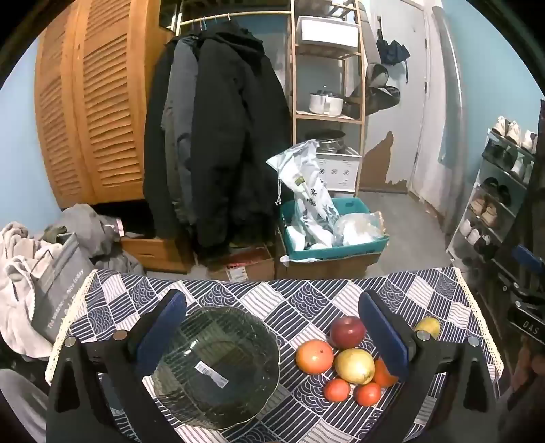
(1) how far away is pixel (211, 240) from pixel (115, 94)
I need it in centimeters.
Solution: 64 cm
(2) Which is the closer of the two, pixel (310, 304) or pixel (328, 230)?
Solution: pixel (310, 304)
(3) From where the camera stands, is pixel (287, 191) or pixel (414, 117) closer?
Solution: pixel (287, 191)
